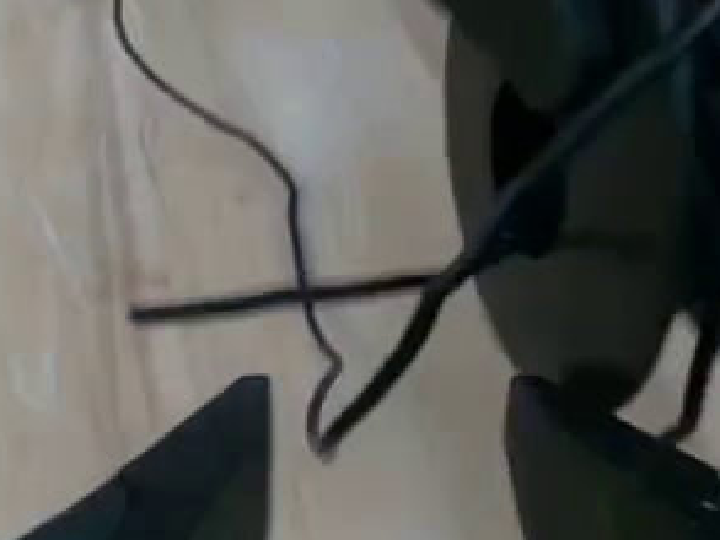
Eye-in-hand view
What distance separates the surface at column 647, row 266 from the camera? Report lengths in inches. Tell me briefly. About 3.6 inches from the camera.
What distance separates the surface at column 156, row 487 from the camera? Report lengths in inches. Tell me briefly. About 2.7 inches from the camera.
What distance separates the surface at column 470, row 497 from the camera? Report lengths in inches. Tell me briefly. About 6.3 inches from the camera.
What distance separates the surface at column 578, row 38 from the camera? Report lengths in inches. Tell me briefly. About 3.3 inches from the camera.
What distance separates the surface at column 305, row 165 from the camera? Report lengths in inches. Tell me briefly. About 8.6 inches from the camera.
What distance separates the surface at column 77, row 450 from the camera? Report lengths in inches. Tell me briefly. About 6.7 inches from the camera.
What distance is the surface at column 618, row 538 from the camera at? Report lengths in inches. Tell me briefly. Maybe 3.1 inches.
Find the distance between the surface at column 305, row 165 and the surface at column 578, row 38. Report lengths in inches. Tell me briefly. Just about 5.5 inches.
